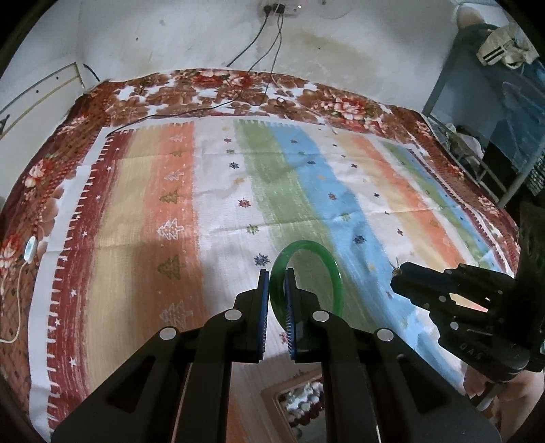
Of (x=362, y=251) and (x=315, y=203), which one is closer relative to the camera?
(x=362, y=251)

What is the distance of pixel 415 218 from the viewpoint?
474 millimetres

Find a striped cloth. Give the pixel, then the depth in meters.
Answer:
(221,191), 0.376 meters

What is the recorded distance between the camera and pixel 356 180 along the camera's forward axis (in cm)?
50.6

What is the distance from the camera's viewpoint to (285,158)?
1.626ft

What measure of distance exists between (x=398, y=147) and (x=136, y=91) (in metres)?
1.165

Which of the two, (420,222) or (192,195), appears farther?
(420,222)

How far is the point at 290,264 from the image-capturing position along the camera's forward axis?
0.309m

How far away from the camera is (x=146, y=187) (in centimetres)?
34.0

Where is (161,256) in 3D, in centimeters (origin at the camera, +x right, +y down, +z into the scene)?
(-16.5, 4.5, 26.7)

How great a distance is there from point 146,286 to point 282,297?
21.7 cm

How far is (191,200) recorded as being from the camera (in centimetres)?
34.3

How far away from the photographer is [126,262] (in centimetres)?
24.5

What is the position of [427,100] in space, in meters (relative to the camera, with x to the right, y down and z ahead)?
(1.106, -0.910, 1.018)

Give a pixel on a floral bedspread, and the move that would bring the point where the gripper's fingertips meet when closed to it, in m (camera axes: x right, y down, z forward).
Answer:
(238, 92), offset (-0.148, -0.568, 0.581)

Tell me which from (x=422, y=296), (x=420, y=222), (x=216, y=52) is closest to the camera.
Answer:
(x=422, y=296)

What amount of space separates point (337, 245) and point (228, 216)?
0.634 ft

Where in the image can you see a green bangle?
(336, 269)

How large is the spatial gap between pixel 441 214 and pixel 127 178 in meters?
0.880

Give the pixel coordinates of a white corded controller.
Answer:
(31, 247)

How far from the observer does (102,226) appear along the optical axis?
0.266 meters
